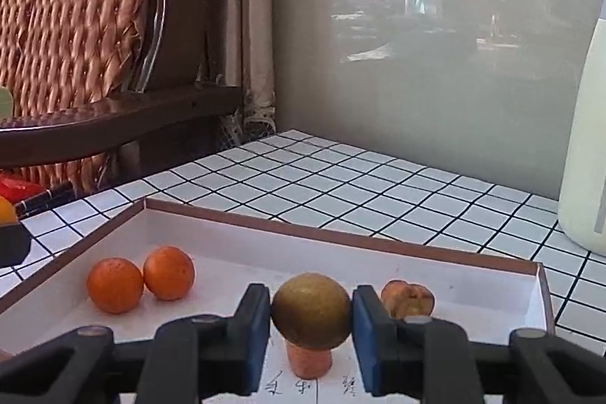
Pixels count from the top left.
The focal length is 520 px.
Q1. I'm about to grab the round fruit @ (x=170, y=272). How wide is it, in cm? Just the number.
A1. 3.8

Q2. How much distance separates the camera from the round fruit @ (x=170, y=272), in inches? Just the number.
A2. 14.4

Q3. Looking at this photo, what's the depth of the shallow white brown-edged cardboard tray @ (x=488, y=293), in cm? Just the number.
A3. 36.5

